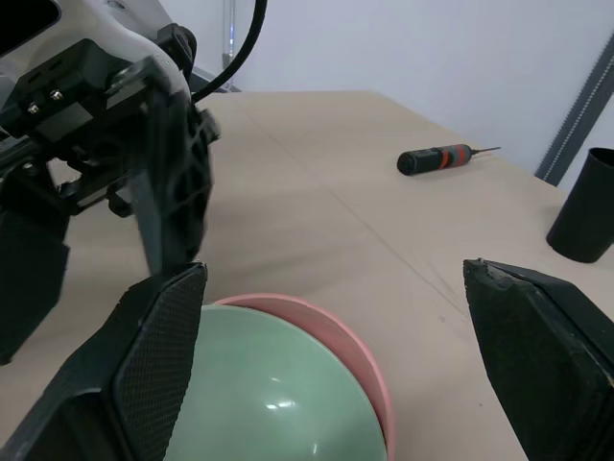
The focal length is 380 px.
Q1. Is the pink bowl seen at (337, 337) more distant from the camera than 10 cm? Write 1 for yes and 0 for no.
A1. 1

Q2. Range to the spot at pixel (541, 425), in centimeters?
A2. I'd estimate 6.8 cm.

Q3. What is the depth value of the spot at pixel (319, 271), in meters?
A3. Close to 0.357 m.

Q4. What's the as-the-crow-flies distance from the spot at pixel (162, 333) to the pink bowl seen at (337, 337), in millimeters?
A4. Around 179 mm, point to point.

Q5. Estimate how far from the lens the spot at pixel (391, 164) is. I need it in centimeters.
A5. Around 56.7 cm.

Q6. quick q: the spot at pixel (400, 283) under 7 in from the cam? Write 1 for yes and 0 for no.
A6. 0

